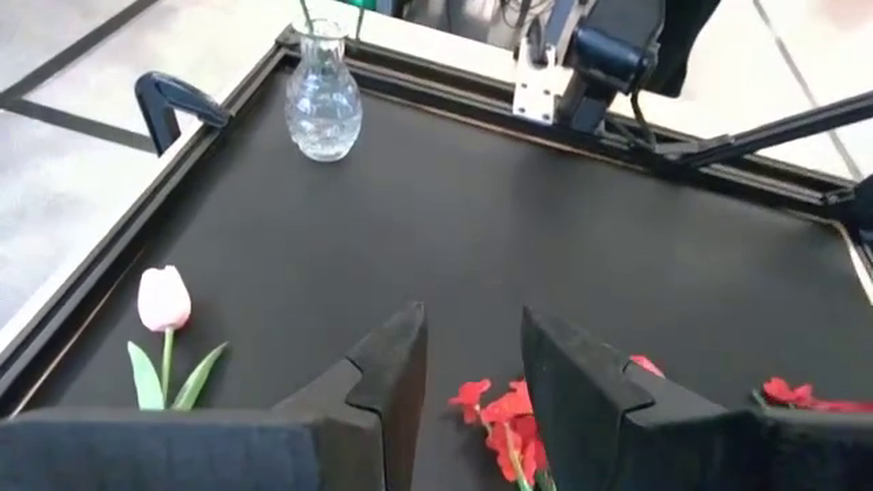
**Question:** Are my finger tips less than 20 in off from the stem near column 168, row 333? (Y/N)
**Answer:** Y

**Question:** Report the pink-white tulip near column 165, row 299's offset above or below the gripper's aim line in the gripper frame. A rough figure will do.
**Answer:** 8 cm down

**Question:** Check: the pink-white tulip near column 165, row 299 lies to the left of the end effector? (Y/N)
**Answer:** Y

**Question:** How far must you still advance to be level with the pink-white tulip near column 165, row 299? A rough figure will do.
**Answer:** about 18 cm

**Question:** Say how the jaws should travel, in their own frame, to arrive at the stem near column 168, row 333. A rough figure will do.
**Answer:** 20 cm left, 11 cm down, 17 cm forward

